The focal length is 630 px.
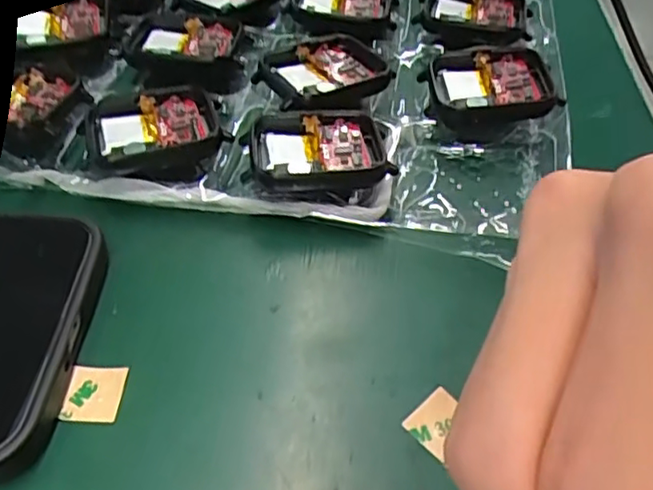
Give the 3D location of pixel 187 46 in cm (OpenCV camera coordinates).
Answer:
(-5.5, -7.9, 25.3)

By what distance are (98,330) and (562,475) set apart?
4.98 inches

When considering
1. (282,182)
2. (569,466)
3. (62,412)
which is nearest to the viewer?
(569,466)

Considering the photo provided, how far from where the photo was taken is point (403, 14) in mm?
289

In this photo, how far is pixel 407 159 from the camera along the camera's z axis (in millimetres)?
222

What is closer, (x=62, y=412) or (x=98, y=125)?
(x=62, y=412)

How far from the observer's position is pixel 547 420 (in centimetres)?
10.7

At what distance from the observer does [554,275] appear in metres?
0.119

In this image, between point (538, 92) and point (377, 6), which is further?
point (377, 6)

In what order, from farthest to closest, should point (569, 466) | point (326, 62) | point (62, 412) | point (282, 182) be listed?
point (326, 62), point (282, 182), point (62, 412), point (569, 466)

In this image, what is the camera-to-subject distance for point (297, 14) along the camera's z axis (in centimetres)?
27.3

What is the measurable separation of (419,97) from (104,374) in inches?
6.02

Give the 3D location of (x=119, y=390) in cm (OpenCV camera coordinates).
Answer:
(-5.3, 3.7, 16.3)

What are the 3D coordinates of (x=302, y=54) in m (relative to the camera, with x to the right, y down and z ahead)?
(-0.009, -0.075, 0.249)

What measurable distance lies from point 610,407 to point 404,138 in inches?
5.76

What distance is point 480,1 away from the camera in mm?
280

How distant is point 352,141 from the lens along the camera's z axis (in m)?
0.213

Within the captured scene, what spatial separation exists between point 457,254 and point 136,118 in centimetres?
11.8

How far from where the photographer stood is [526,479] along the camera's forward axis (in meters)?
0.106

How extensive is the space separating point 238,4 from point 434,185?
0.137 m

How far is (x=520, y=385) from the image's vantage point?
0.363 feet

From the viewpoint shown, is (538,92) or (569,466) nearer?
(569,466)

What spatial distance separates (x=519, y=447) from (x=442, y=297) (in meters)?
0.087
